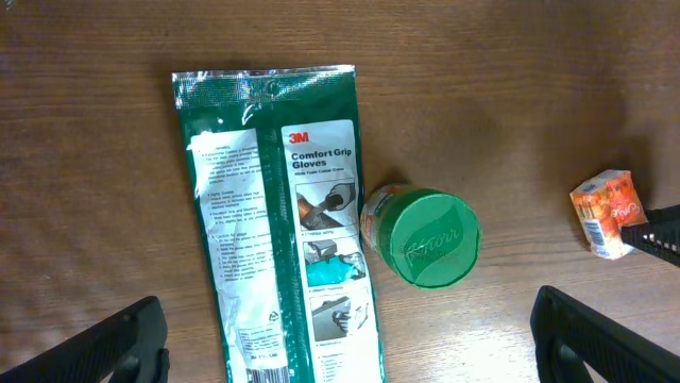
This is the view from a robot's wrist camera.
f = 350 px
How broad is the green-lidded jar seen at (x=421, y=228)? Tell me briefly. roughly 61 mm
